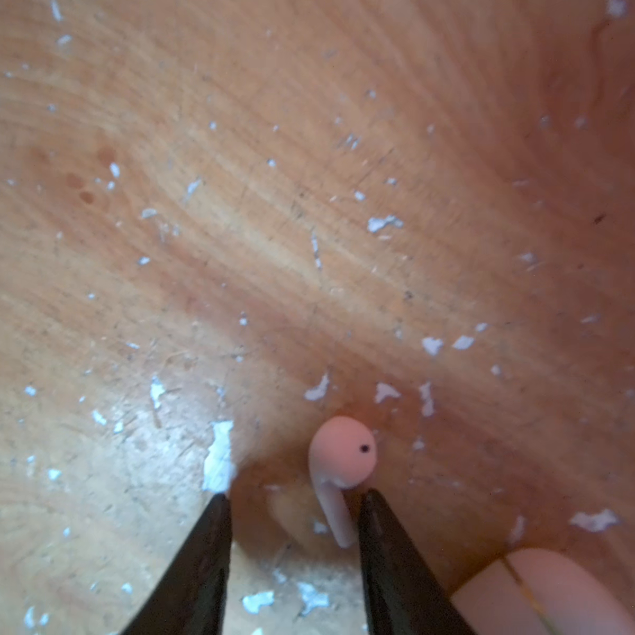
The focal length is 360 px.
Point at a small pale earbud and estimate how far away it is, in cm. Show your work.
Pixel: (342, 448)
Edges: (326, 518), (352, 418)
Size in pixels = sqrt((352 - 326)^2 + (518 - 418)^2) = 103 px
Physical size: about 2.7 cm
Distance = focal length * physical size / size in pixels = 360 * 2.7 / 103 = 9.4 cm
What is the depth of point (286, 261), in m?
0.095
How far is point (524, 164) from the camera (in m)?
0.092
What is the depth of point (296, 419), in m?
0.097
